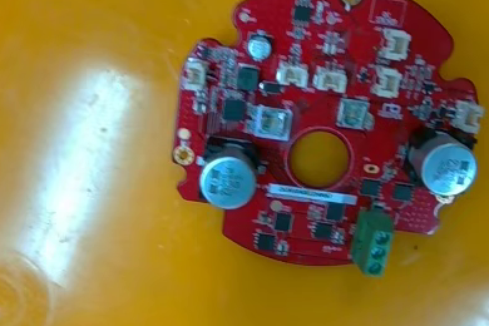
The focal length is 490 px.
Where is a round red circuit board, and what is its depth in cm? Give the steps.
Location: (325, 127)
Edge pixels: (178, 99), (475, 144)
Span in the image = sqrt((475 - 178)**2 + (144 - 99)**2) = 300 px
Real span ~ 8.9 cm
Distance = focal length * real span / span in the image = 490 * 8.9 / 300 = 14.5 cm
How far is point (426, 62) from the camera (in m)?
0.144
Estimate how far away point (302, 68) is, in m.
0.140
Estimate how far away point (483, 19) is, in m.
0.156
